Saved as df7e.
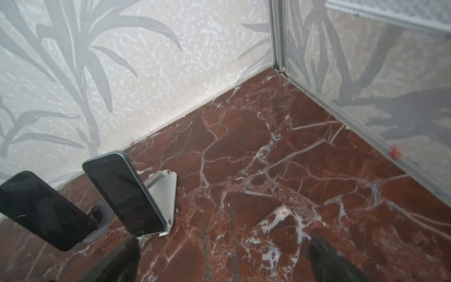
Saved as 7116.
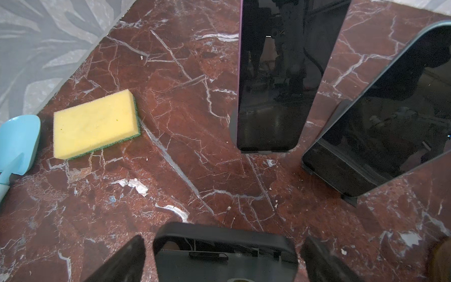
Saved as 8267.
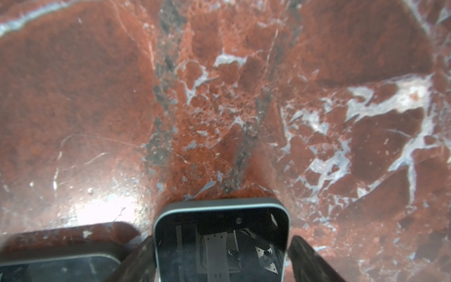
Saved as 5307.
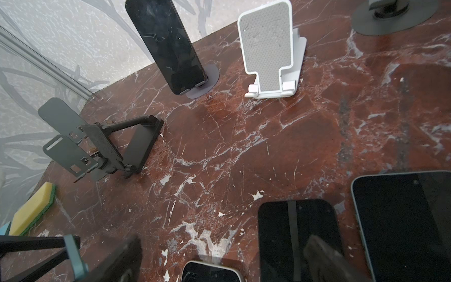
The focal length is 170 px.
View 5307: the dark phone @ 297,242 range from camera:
15 cm
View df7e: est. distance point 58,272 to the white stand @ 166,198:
25 cm
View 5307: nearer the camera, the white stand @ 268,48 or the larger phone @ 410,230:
the larger phone
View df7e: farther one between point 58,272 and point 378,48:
point 58,272
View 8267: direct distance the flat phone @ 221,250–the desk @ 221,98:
7 cm
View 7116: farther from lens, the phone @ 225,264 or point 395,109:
point 395,109
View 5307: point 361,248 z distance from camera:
14 cm
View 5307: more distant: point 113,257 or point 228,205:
point 228,205
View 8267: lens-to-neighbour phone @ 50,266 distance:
8 cm
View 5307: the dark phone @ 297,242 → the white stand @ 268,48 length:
20 cm
